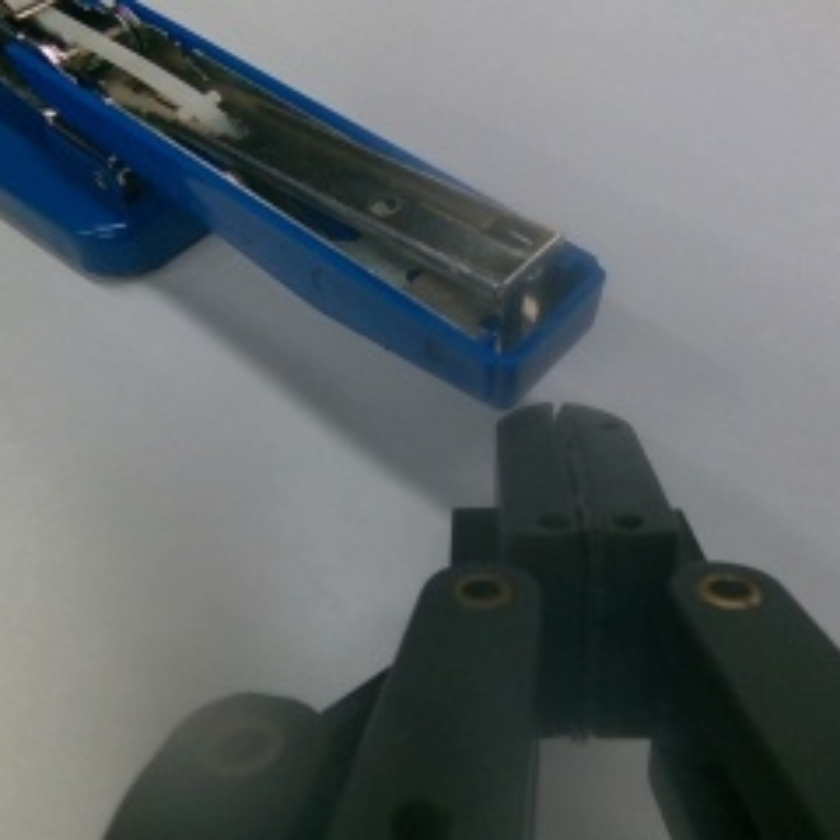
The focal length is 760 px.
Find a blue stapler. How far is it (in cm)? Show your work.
Location: (120, 134)
Edges: (116, 276), (235, 58)
Size in pixels = sqrt((235 - 116)^2 + (276 - 58)^2) = 248 px
Real size ≈ 4.6 cm
Distance from the camera = focal length * real size / size in pixels = 760 * 4.6 / 248 = 14.1 cm
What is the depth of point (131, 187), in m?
0.142
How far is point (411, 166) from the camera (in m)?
0.114
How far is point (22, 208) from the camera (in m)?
0.147
